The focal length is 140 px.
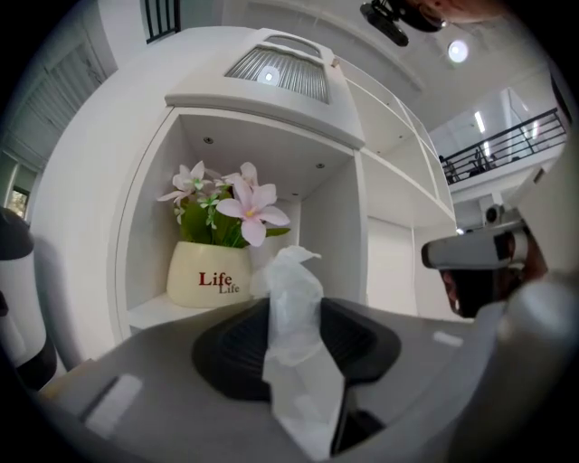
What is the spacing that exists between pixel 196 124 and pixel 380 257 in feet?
2.196

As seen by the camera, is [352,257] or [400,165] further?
[400,165]

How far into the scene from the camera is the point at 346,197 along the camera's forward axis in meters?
0.199

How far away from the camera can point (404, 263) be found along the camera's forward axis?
1.843ft

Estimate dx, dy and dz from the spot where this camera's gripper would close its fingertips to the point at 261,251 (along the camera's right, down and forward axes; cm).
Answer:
(-8.5, -0.1, 22.6)

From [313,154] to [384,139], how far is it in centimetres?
52.0

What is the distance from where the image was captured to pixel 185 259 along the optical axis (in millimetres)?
136

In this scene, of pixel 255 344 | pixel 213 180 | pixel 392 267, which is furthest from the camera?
pixel 392 267

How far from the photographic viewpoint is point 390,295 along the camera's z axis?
0.503 meters

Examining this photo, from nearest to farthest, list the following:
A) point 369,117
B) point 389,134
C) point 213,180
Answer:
point 213,180
point 369,117
point 389,134

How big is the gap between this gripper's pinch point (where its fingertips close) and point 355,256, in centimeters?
9.7

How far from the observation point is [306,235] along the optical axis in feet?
1.082

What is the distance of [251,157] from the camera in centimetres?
20.7

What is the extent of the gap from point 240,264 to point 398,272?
69.9cm

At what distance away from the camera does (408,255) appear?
22.86 inches

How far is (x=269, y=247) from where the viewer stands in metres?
0.346

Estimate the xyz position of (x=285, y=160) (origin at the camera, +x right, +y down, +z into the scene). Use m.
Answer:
(-0.010, -0.119, 0.213)

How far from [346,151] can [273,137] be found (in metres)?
0.111

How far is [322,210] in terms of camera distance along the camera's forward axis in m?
0.267

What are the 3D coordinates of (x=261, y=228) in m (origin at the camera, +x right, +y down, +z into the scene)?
(-0.028, -0.003, 0.123)

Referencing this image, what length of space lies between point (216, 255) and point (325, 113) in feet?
0.807

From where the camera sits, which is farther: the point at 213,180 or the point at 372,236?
the point at 372,236

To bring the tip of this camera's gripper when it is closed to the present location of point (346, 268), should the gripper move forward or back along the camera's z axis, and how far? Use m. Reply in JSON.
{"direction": "forward", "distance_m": 0.070}

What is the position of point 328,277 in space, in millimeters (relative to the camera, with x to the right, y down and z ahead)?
(61, 76, 213)

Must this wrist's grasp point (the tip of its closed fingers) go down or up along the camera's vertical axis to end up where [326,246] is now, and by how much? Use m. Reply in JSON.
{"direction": "up", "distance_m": 0.026}

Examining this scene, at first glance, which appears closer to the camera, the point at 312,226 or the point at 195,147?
the point at 195,147

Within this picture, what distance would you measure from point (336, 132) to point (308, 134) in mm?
43
